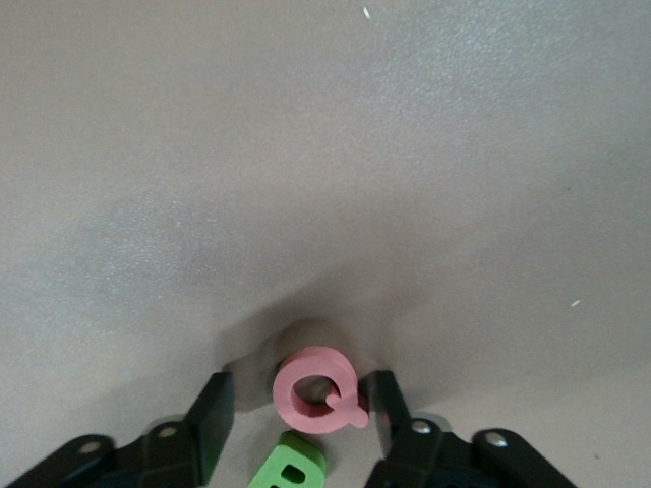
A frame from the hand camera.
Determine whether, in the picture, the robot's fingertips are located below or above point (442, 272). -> Below
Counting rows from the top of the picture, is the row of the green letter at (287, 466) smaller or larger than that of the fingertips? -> Larger
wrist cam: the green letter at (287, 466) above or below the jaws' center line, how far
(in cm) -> Down by 3.0cm
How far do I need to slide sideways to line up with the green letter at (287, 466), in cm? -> Left by 0.6cm
